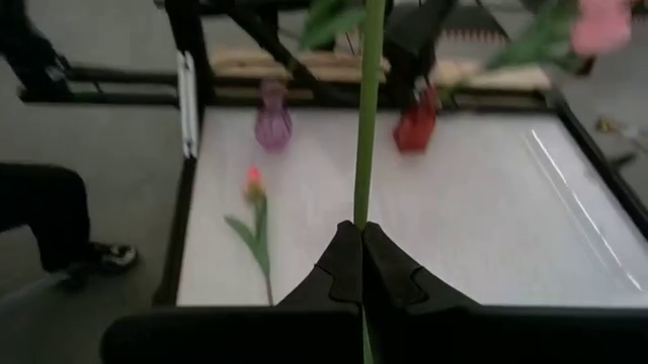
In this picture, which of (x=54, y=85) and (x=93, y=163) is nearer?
(x=54, y=85)

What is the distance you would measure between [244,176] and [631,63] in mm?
3673

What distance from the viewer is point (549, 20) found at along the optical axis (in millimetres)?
346

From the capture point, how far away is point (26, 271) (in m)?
1.147

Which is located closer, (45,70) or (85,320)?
(45,70)

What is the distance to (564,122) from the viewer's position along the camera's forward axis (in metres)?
0.689

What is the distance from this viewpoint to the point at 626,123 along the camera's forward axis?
2240mm

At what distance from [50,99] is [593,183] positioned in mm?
957

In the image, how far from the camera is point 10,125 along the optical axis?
1.511m

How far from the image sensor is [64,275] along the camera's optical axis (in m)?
1.153

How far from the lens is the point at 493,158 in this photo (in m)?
0.605

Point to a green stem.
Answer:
(367, 111)

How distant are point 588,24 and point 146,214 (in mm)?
1474

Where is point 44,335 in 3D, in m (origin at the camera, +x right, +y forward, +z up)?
(-0.938, 1.061, -0.498)

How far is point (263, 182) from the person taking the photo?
0.504 meters

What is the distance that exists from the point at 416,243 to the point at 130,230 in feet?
4.072

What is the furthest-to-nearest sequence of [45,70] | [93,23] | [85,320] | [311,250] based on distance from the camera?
[93,23] > [85,320] > [45,70] > [311,250]

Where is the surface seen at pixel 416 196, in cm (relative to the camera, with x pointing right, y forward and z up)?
(14.2, 52.9, -2.1)
